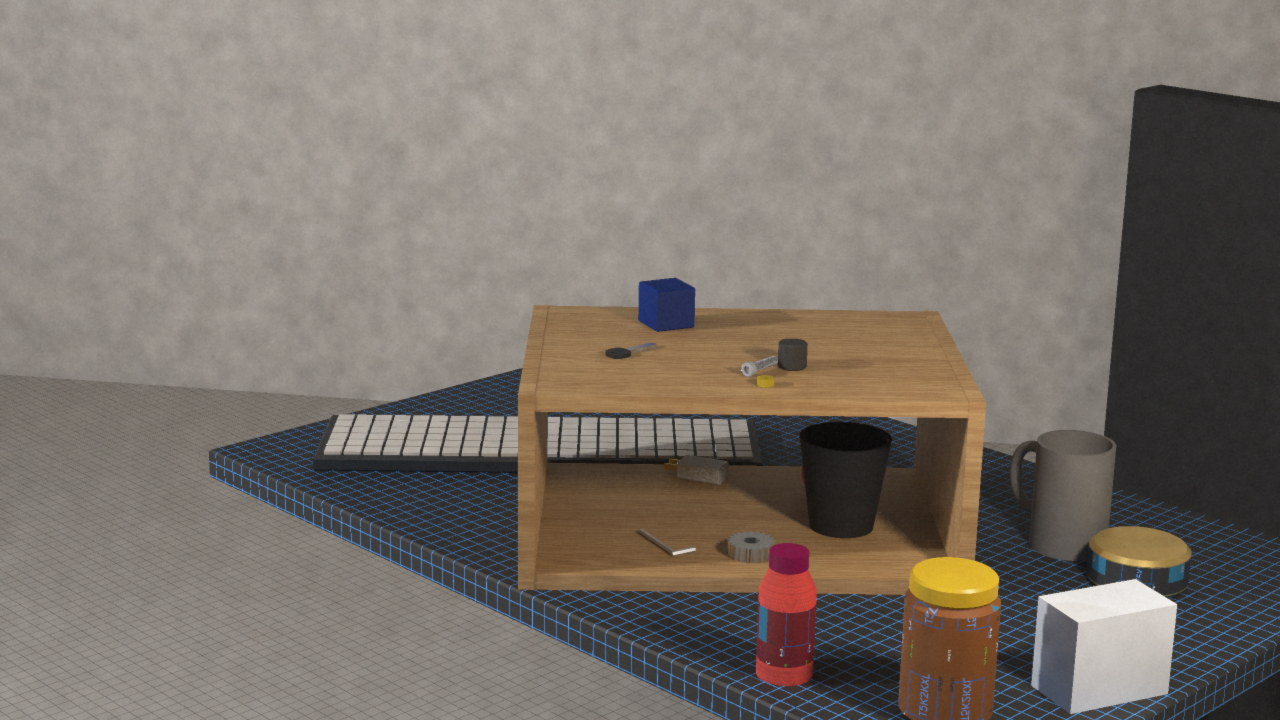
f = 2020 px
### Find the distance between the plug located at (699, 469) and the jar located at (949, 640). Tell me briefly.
About 1.6ft apart.

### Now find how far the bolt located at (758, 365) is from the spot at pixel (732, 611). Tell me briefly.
About 0.7ft.

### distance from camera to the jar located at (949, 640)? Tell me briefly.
Looks like 4.7ft.

